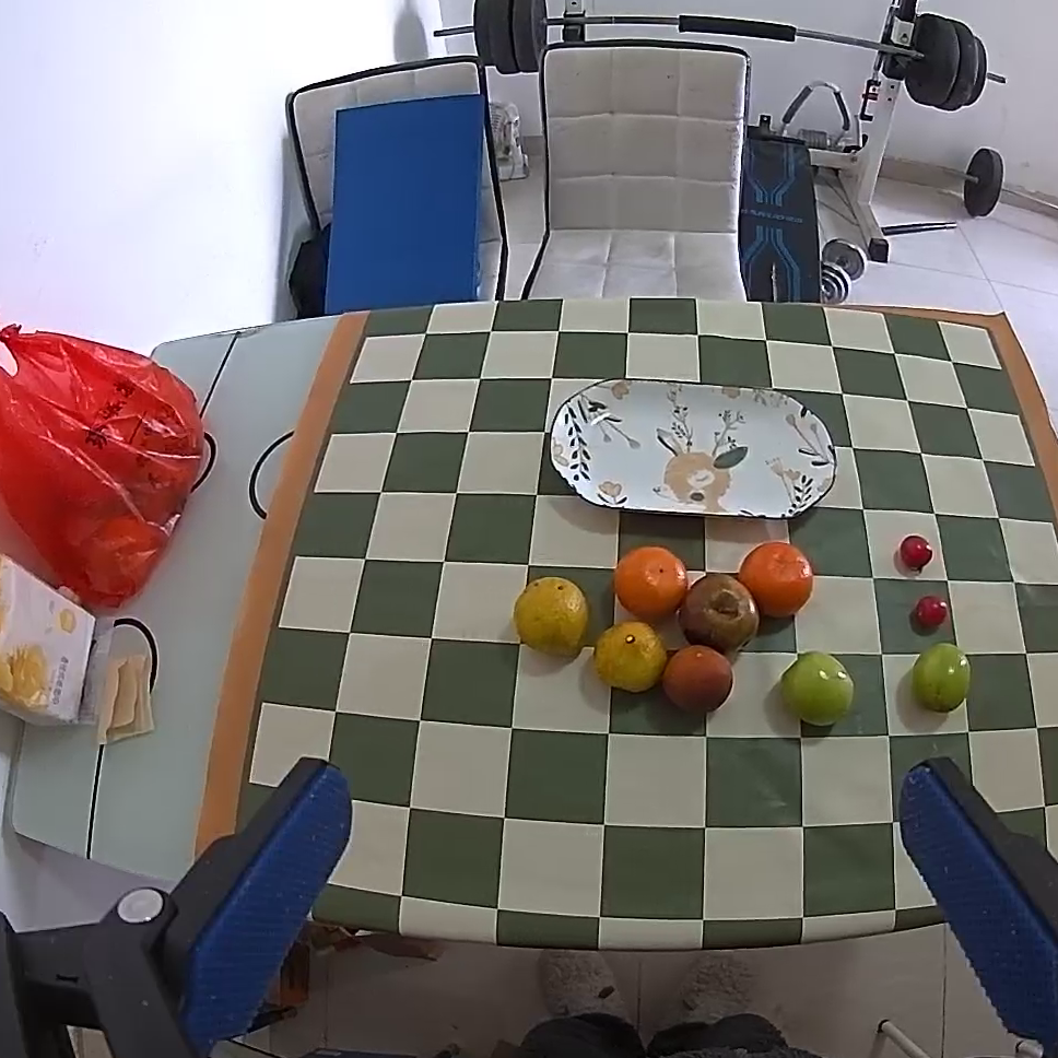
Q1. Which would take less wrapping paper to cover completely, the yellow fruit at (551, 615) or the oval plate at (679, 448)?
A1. the yellow fruit

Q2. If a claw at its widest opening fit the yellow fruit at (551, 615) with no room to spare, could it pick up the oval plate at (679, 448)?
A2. no

